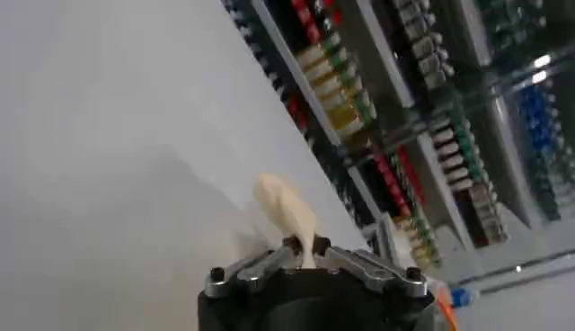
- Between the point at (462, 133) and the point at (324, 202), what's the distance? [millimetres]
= 1138
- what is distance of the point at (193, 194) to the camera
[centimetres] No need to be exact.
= 24
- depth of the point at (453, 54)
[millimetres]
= 1433
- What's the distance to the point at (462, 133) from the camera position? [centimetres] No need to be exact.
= 138
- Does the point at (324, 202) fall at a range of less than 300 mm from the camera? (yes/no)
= no
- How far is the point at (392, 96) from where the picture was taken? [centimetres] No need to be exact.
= 152
